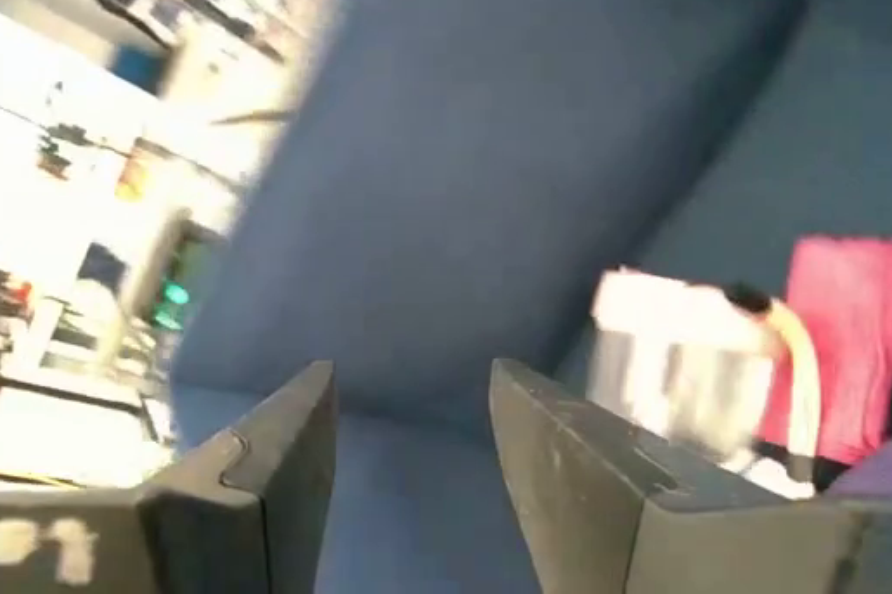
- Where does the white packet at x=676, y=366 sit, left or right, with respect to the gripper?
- right
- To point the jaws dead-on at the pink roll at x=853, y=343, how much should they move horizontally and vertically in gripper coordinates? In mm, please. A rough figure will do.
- 216 millimetres to the right; 58 millimetres down
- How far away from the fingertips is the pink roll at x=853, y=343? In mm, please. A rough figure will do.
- 264 millimetres
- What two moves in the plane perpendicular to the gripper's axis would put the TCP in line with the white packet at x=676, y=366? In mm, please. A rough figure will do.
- 147 millimetres to the right; 80 millimetres down
